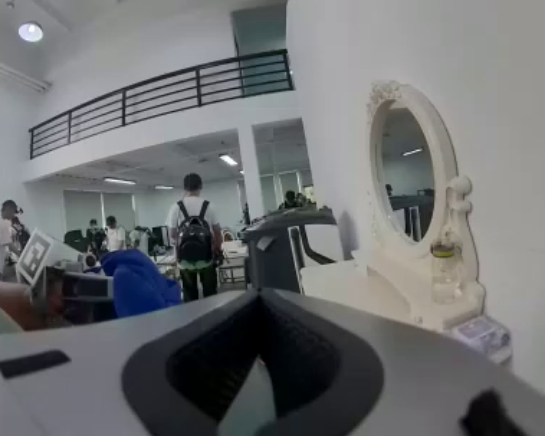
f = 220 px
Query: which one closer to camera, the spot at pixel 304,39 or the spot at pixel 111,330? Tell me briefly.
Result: That's the spot at pixel 111,330.
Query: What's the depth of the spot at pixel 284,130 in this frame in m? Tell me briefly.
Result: Maybe 3.25 meters.
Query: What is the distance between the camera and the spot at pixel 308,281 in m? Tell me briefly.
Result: Around 1.16 meters.
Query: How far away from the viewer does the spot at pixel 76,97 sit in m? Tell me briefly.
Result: Maybe 3.08 meters.
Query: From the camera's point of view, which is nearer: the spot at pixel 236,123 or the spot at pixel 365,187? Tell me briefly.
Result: The nearer one is the spot at pixel 365,187.
